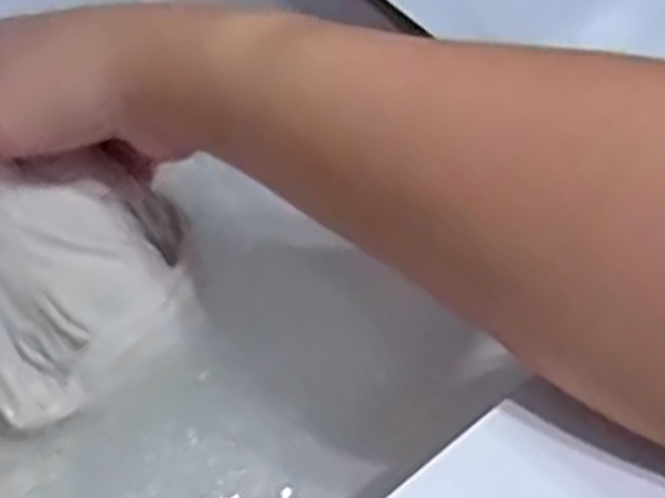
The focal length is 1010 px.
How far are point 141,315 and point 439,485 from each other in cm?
15.8

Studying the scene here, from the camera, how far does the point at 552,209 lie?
11.45 inches

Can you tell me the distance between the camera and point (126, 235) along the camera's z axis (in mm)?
409

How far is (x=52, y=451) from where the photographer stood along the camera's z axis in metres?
0.40

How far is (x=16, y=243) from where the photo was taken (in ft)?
1.30

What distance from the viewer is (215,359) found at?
41.6cm

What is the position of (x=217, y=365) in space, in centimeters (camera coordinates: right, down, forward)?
(-4.7, 4.8, 41.5)

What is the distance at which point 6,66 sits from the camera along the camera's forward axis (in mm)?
359

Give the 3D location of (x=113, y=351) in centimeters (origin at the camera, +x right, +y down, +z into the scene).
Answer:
(-8.8, 4.1, 40.7)

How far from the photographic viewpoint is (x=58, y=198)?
0.40 meters

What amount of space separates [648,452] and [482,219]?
0.284 ft

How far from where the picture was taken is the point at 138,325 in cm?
40.8

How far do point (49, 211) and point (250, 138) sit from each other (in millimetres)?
106

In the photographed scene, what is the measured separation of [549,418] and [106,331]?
0.18 meters

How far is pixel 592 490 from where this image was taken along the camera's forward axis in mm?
300

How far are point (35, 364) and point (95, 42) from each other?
13.9 cm

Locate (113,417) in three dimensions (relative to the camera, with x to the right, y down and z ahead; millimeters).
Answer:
(-87, 67, 404)

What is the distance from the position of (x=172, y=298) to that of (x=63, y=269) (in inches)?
1.76
